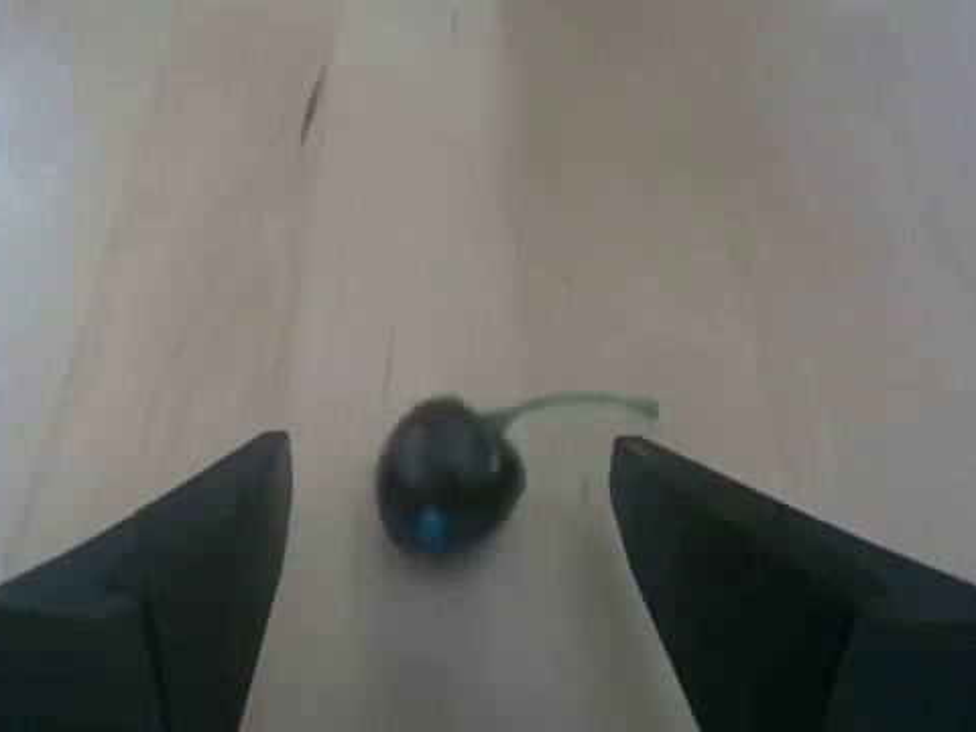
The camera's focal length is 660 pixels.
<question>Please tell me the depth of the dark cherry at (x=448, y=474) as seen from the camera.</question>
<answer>Its depth is about 10.9 centimeters.</answer>
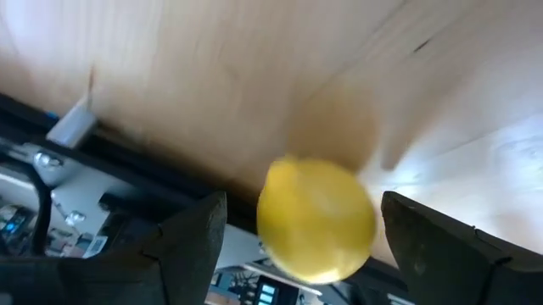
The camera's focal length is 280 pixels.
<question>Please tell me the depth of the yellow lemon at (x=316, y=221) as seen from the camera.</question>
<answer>Its depth is about 9.3 centimeters.</answer>
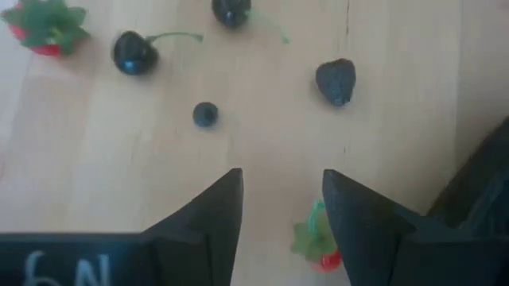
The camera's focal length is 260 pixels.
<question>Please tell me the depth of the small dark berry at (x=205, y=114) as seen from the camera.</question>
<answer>Its depth is about 15.6 centimeters.</answer>
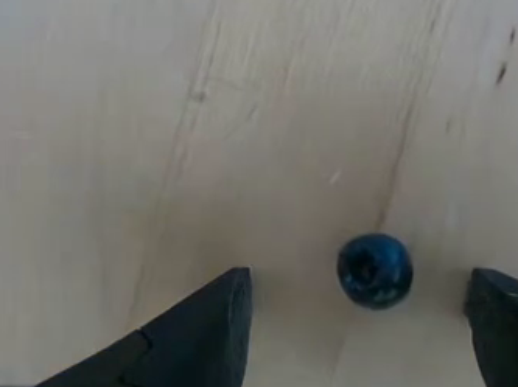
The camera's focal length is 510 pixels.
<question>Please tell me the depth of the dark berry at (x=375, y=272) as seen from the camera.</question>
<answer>Its depth is about 10.3 centimeters.</answer>
